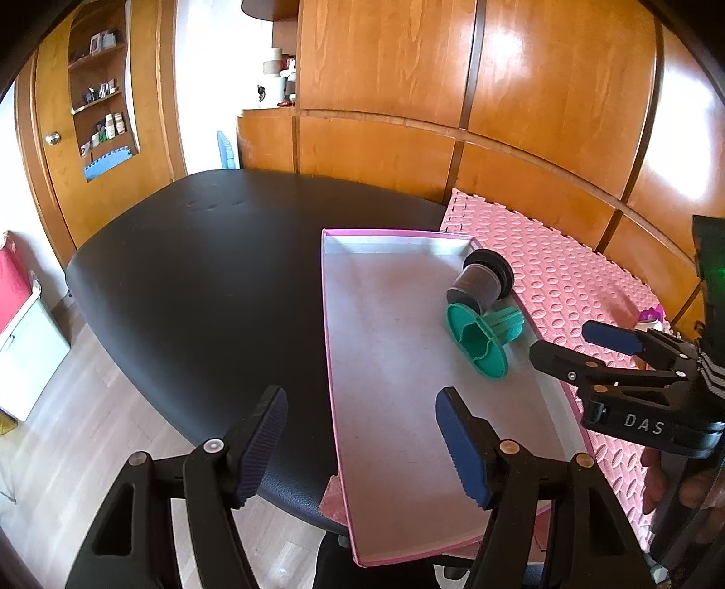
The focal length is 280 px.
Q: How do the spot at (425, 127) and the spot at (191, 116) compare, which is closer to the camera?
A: spot at (425, 127)
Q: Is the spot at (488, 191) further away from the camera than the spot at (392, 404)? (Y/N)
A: Y.
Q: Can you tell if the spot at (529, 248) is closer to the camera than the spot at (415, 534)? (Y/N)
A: N.
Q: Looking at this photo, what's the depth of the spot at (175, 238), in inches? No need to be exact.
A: 16
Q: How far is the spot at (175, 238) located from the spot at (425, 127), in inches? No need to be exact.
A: 21
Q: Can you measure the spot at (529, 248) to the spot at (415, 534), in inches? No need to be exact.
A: 17
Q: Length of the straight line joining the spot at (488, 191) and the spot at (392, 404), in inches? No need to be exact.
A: 20
